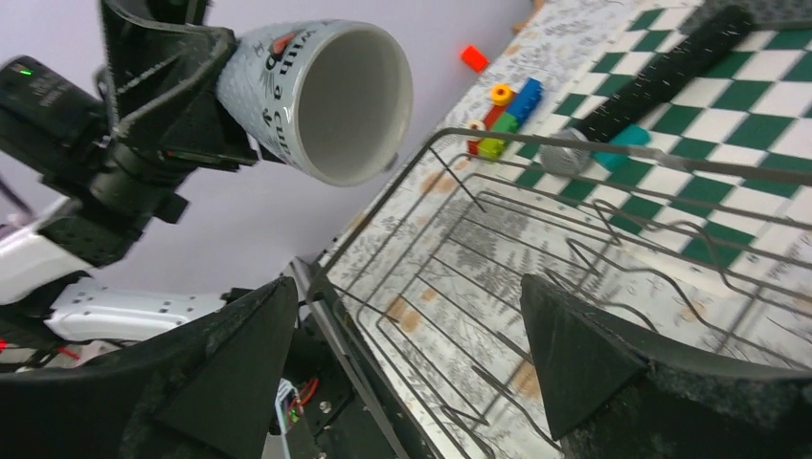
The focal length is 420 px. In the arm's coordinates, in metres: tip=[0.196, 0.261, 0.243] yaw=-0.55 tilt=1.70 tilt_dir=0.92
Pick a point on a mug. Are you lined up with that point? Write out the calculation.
Mug: at (330, 74)
Spot straight below the gripper: below the image
Error right in the image ≈ 0.005 m
Error up in the image ≈ 0.078 m
Image right, in the arm's axes = (cos(yaw), sin(yaw)) = (cos(-0.55), sin(-0.55)) = (0.853, -0.523)
Image up, in the arm's axes = (-sin(yaw), cos(yaw)) = (0.523, 0.853)
Move = error right × image right + error up × image up = 0.005 × (0.853, -0.523) + 0.078 × (0.523, 0.853) = (0.045, 0.064) m
New position = tip + move = (0.196, 0.261) + (0.045, 0.064) = (0.241, 0.325) m
Length of the move = √(0.045² + 0.064²) = 0.078 m
Lined up (within 0.02 m)? 0.078 ≥ 0.02, so no
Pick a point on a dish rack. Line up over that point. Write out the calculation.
Dish rack: at (424, 270)
Spot straight below the gripper: below the image
Error right in the image ≈ -0.163 m
Error up in the image ≈ 0.271 m
Image right, in the arm's axes = (cos(yaw), sin(yaw)) = (cos(-0.55), sin(-0.55)) = (0.853, -0.523)
Image up, in the arm's axes = (-sin(yaw), cos(yaw)) = (0.523, 0.853)
Move = error right × image right + error up × image up = -0.163 × (0.853, -0.523) + 0.271 × (0.523, 0.853) = (0.003, 0.316) m
New position = tip + move = (0.196, 0.261) + (0.003, 0.316) = (0.199, 0.577) m
Length of the move = √(0.003² + 0.316²) = 0.316 m
Lined up already (within 0.02 m)? 0.316 ≥ 0.02, so no
